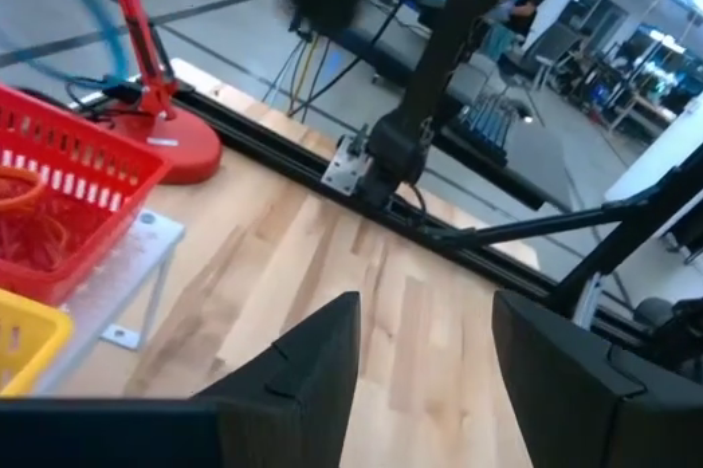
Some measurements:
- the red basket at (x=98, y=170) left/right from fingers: 188 mm left
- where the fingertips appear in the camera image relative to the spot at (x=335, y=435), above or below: above
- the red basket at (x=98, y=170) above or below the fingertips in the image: above
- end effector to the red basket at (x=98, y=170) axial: 162 mm
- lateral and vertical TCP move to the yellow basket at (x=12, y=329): 157 mm left / 37 mm down
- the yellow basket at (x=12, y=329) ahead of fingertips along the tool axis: 46 mm
